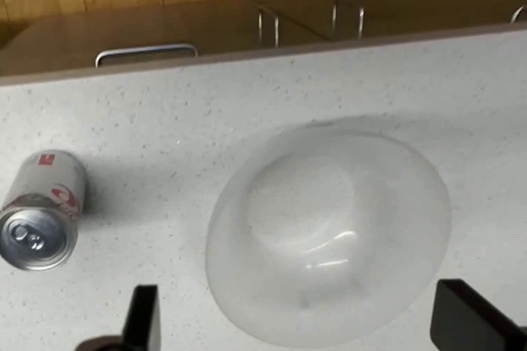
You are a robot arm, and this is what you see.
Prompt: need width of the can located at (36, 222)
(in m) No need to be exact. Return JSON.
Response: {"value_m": 0.05}

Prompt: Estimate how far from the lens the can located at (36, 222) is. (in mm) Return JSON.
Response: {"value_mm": 346}

